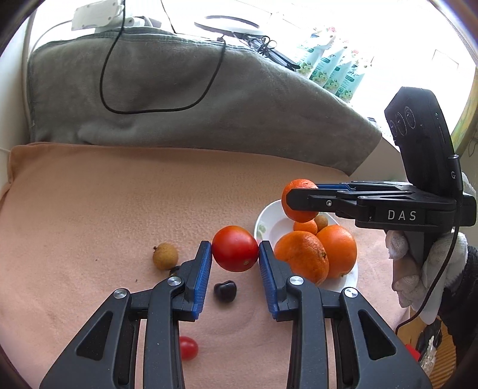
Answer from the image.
(1) After exchanging the positions of the grey blanket roll at pixel (257, 107) and the red tomato at pixel (234, 247), would the camera see the red tomato at pixel (234, 247) as the nearer of the two?
Solution: no
(2) If a waterline drawn on the image rose steadily from its bottom edge, which of the grey blanket roll at pixel (257, 107) or the red tomato at pixel (234, 247) would it reach last?
Solution: the grey blanket roll
(3) To stretch a string straight from the camera to one object, which needs the shorter string, the grey blanket roll at pixel (257, 107) or the red tomato at pixel (234, 247)?
Solution: the red tomato
